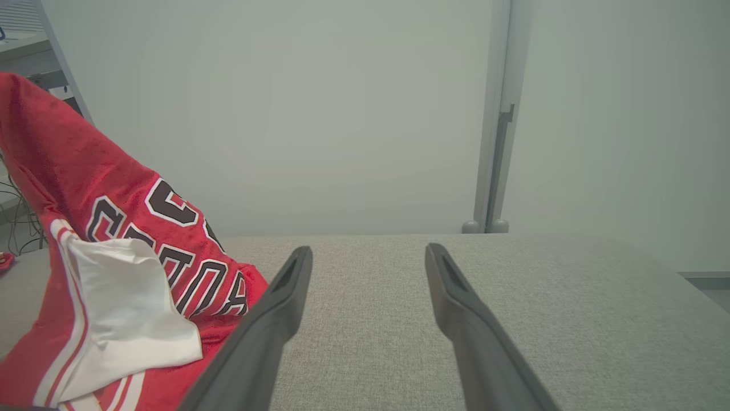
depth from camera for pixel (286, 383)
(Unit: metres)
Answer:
0.210 m
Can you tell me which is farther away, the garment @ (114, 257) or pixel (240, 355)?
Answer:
the garment @ (114, 257)
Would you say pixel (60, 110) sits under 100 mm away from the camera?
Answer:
no
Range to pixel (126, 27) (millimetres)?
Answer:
561 mm
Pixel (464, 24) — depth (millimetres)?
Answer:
518 mm
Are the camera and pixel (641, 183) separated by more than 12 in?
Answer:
yes
